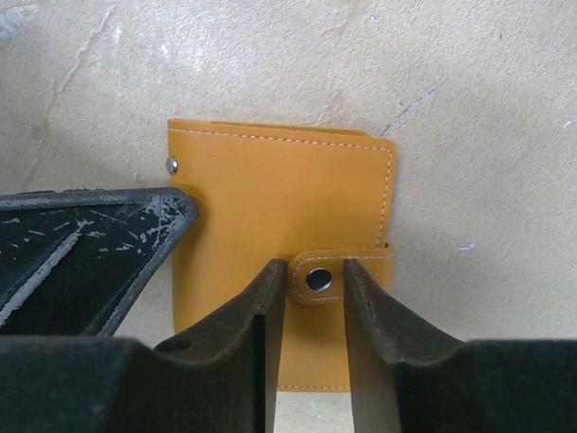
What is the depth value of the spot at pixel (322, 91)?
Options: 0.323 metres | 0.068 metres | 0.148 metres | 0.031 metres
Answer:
0.148 metres
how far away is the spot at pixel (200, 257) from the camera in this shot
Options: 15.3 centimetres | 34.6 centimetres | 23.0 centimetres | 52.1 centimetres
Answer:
15.3 centimetres
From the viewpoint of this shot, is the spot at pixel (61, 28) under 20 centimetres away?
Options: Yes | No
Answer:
Yes
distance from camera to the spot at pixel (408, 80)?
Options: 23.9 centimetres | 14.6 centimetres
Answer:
14.6 centimetres
